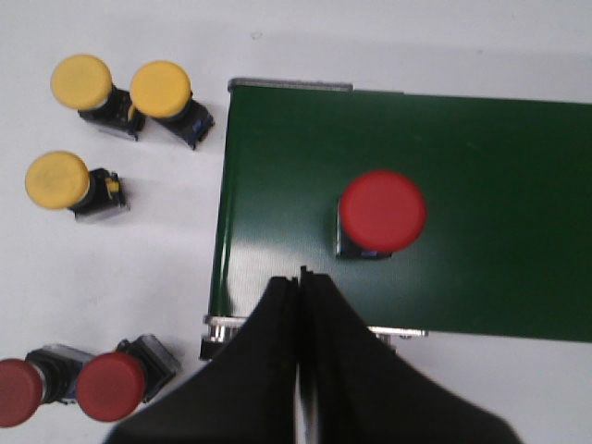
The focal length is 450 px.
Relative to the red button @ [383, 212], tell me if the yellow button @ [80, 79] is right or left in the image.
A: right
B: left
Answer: B
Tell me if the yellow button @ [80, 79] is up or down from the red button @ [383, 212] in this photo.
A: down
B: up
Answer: B
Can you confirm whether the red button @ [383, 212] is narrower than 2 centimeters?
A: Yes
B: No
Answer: B
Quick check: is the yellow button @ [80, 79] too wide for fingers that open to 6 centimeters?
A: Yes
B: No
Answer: B
